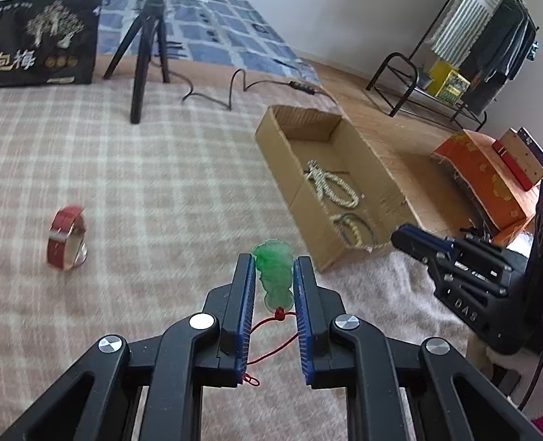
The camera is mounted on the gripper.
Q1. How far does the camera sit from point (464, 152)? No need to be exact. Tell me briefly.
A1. From the lens, point (464, 152) is about 1471 mm away.

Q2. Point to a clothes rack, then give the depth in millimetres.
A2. (489, 28), 1443 mm

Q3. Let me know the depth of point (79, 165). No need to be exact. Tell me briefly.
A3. Seen from the camera, point (79, 165) lies at a depth of 307 mm.

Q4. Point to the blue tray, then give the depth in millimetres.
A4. I don't see any blue tray in this image.

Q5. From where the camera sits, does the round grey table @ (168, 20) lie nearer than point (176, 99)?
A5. I can't spot any round grey table.

